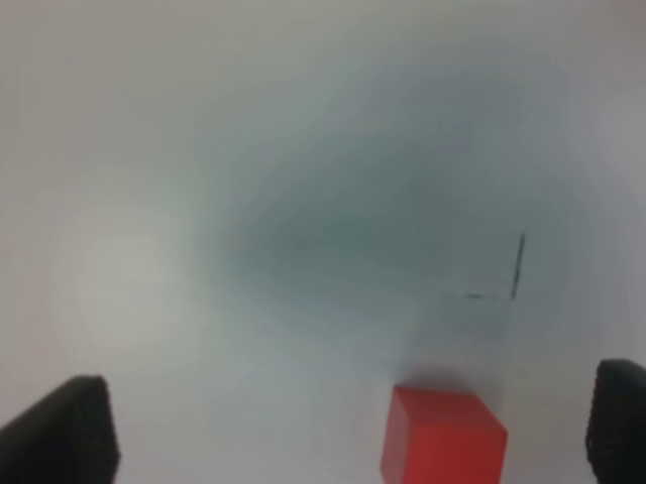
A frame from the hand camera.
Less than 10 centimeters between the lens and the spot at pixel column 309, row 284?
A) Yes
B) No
B
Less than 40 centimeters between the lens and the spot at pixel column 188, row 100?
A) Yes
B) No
A
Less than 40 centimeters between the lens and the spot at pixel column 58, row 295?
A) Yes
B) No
A
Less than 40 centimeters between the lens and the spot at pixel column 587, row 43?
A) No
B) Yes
B
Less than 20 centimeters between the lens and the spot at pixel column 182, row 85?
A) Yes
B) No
B
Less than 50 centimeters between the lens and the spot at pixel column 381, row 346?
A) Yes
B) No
A
